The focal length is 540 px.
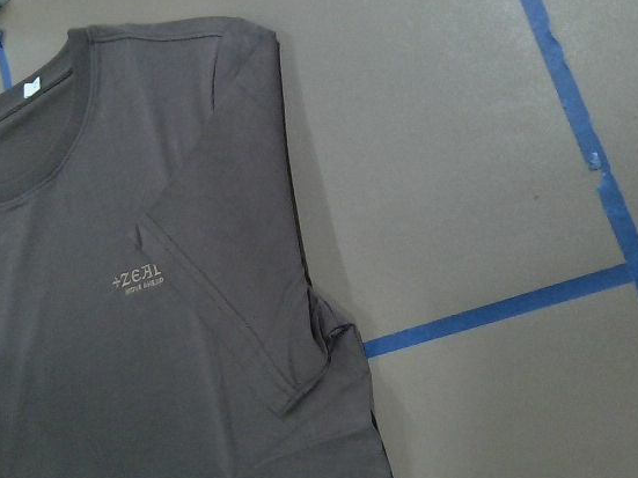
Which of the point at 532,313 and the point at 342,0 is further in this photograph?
the point at 342,0

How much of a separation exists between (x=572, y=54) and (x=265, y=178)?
7.61 inches

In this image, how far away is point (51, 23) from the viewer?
1.495 feet

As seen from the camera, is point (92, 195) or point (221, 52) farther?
point (92, 195)

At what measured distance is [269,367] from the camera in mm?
337

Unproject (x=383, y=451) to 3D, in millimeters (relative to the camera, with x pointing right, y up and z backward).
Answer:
(37, -123, -305)

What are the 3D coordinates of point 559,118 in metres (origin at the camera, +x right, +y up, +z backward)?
(0.129, 0.065, -0.286)

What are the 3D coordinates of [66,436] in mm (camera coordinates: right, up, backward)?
(-188, -148, -399)

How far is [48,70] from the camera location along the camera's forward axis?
1.479 ft

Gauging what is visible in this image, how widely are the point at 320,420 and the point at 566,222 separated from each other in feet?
0.593

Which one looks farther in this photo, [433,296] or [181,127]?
[181,127]

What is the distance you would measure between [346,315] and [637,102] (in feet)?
0.638

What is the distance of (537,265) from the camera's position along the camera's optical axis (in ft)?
0.928

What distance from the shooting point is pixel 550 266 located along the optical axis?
11.02 inches

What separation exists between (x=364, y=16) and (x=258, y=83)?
8.1cm

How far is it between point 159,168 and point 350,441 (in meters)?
0.232

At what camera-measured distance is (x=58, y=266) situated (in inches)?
16.65

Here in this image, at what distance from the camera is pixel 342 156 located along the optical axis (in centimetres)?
33.7

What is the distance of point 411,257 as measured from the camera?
31.1cm

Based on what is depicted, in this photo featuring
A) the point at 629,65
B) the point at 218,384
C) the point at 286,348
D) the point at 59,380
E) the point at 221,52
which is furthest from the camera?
the point at 59,380

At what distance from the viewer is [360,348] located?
315mm

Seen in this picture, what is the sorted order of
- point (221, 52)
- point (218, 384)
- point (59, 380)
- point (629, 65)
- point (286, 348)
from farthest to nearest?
point (59, 380)
point (221, 52)
point (218, 384)
point (286, 348)
point (629, 65)

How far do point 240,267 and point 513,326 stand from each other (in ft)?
0.572
